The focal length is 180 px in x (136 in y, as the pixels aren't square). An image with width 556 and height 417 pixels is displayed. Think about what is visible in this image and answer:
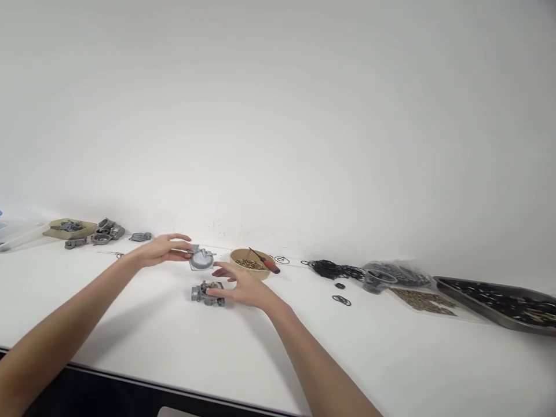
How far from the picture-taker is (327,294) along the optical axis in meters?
0.602

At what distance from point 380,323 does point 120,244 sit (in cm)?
80.7

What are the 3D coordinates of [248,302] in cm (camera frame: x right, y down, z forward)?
(-5.4, 23.9, 34.6)

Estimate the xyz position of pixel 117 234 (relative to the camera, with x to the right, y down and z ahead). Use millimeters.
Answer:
(-607, 140, 538)

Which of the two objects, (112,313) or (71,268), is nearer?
(112,313)

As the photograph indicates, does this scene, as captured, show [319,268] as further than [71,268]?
Yes

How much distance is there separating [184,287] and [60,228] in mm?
556

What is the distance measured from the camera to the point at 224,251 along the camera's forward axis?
0.694 meters

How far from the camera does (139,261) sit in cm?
28.0

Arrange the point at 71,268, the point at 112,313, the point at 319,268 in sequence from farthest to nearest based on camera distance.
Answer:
the point at 319,268 > the point at 71,268 > the point at 112,313

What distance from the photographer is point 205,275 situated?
0.514 metres

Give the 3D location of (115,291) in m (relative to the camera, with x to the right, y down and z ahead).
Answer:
(-0.272, 0.196, 0.235)

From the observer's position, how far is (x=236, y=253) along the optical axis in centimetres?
64.6

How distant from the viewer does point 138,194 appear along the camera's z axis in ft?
2.802

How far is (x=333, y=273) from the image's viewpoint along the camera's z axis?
0.704 meters

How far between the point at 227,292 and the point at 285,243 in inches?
16.91

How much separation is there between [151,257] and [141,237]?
15.50 inches

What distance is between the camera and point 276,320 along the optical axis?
32.8cm

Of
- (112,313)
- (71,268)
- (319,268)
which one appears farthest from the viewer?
(319,268)

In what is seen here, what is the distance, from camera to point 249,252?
664 mm

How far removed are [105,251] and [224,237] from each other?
17.21 inches

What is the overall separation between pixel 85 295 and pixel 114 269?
0.061m
